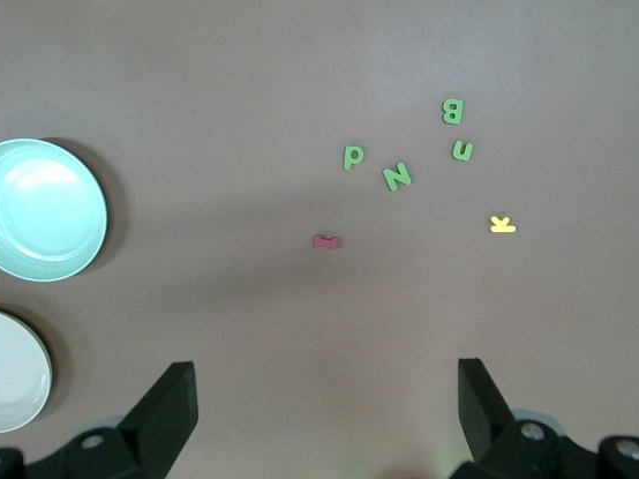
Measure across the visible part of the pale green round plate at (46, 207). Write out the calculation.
Actual size ~ 18.5 cm
Edge pixels: (46, 142), (46, 281)
Size in the image = 281 - 142 = 139 px
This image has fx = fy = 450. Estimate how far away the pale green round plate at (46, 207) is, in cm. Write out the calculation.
Depth = focal length * actual size / size in the image = 450 * 18.5 / 139 = 59.9 cm
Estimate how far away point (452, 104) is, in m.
0.553
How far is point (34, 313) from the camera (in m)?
0.620
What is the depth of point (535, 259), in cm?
58.7
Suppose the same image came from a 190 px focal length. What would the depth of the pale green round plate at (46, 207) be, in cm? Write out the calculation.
Depth = focal length * actual size / size in the image = 190 * 18.5 / 139 = 25.3 cm
